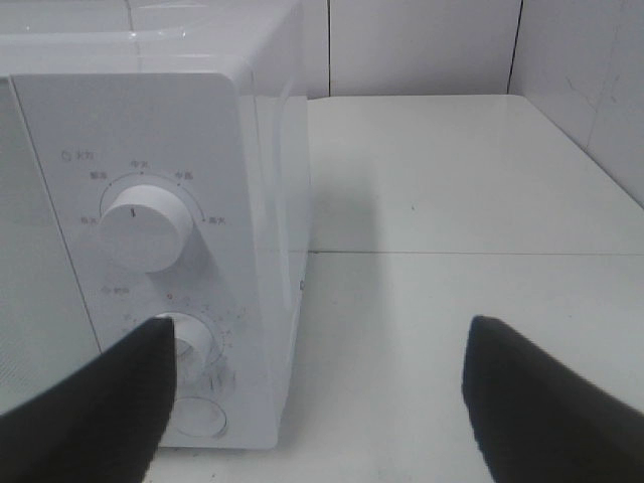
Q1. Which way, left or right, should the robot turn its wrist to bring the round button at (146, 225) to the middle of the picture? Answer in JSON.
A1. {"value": "left"}

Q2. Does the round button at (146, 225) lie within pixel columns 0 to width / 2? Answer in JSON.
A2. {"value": "yes"}

